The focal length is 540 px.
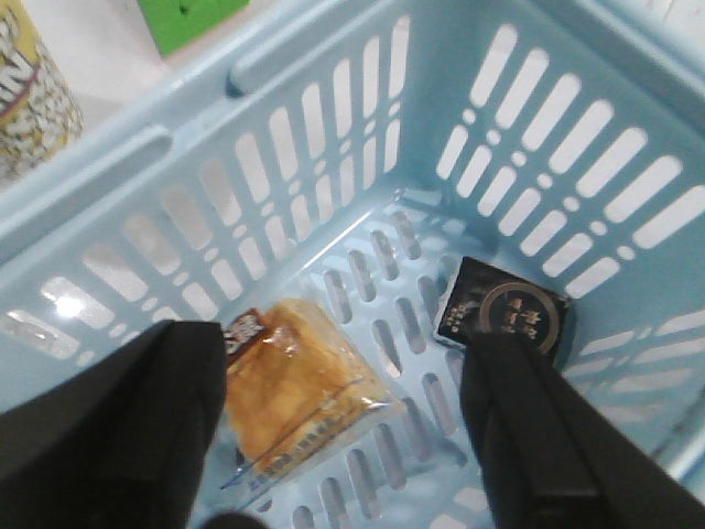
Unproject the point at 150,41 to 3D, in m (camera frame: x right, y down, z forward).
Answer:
(-0.162, -0.158, 0.434)

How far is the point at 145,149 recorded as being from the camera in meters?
0.20

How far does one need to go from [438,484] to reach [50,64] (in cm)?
35.5

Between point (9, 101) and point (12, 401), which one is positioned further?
point (9, 101)

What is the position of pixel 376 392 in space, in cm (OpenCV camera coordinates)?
(1.3, 8.4, 29.8)

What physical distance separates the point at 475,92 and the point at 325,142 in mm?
86

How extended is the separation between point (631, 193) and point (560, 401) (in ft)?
0.68

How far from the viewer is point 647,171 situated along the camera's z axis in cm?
24.6

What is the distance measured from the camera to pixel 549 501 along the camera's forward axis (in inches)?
2.80

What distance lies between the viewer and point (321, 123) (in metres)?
0.28

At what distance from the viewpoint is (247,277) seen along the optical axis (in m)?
0.34

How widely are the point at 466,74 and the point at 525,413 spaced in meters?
0.24

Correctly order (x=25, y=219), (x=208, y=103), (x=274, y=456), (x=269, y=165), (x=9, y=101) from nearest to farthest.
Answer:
(x=25, y=219) < (x=208, y=103) < (x=269, y=165) < (x=274, y=456) < (x=9, y=101)

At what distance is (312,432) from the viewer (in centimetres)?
29.1

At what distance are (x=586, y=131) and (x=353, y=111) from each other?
0.384 ft

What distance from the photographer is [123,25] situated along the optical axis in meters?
0.44

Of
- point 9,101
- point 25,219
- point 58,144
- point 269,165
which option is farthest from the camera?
point 58,144

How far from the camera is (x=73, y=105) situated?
0.39 meters

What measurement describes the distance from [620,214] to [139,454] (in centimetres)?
26.0

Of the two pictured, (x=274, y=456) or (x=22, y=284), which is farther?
(x=274, y=456)

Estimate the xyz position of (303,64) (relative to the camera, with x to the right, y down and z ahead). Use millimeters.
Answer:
(-22, -77, 238)

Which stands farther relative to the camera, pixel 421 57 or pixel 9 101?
pixel 9 101

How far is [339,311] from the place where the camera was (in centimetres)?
35.5
